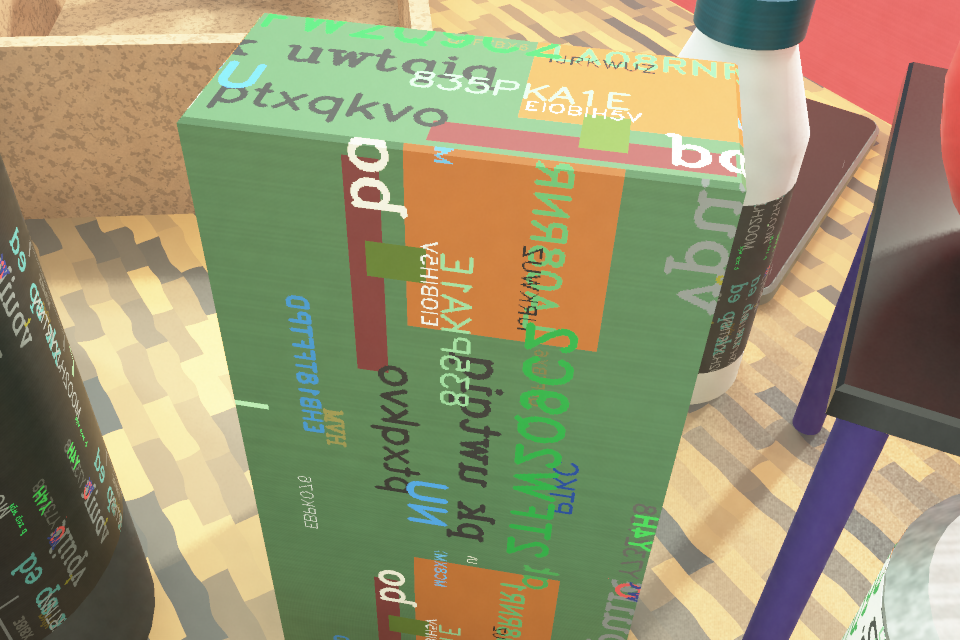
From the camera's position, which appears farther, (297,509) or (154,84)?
(154,84)

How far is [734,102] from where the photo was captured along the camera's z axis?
15.3 centimetres

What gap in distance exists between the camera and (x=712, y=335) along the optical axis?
0.300 metres

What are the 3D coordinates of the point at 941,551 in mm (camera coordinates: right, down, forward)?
(59, 30, 121)

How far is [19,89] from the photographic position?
34.8cm

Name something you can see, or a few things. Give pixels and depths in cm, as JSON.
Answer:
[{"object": "box", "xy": [461, 315], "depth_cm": 16.1}]

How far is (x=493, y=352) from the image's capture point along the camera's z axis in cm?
16.6

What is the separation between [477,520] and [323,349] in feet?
0.175

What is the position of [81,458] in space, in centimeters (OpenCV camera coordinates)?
(-8.6, 3.0, 20.4)

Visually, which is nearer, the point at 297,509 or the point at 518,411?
the point at 518,411

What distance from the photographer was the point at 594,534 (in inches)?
7.72

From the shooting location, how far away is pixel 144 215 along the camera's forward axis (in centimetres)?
39.0

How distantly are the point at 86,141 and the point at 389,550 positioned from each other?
0.234m

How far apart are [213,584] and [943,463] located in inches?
9.03

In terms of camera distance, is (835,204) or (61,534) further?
(835,204)

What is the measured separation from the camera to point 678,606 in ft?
0.868

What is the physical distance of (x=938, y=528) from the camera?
12.4cm
